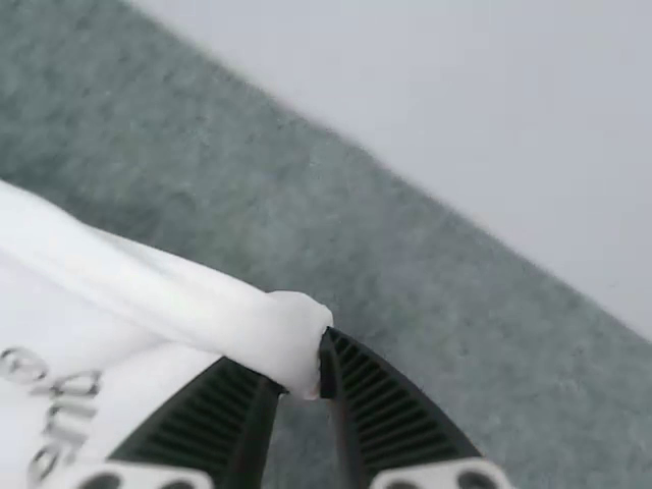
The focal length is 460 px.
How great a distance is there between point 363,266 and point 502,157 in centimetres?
11.3

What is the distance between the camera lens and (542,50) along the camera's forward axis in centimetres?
22.6

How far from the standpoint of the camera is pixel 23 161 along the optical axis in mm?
196

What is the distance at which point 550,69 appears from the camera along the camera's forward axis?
0.233 meters

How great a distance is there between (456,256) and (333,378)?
226mm

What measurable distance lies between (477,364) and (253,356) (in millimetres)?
212

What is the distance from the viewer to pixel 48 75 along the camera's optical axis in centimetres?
21.4

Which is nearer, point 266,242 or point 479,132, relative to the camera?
point 266,242

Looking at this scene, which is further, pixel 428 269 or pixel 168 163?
pixel 428 269

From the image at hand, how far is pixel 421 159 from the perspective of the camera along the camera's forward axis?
0.306 meters

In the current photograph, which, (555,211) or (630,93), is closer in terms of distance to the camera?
(630,93)

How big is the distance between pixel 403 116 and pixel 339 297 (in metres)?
0.119

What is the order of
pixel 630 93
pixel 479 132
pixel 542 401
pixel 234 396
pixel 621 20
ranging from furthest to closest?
1. pixel 542 401
2. pixel 479 132
3. pixel 630 93
4. pixel 621 20
5. pixel 234 396

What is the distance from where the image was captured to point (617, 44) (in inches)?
8.35

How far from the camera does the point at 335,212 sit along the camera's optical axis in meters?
0.273

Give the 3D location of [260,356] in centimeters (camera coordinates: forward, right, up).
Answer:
(11.6, -1.9, -2.8)

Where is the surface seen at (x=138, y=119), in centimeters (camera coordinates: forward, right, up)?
(22.9, -9.8, 6.2)

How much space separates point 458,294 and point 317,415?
0.129 meters

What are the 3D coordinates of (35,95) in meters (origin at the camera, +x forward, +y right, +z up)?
(0.208, -0.136, 0.068)

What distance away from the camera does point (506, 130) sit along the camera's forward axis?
272mm

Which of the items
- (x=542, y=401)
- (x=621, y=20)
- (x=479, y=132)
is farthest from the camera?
(x=542, y=401)

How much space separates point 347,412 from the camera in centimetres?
9.3

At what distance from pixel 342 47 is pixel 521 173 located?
0.137m
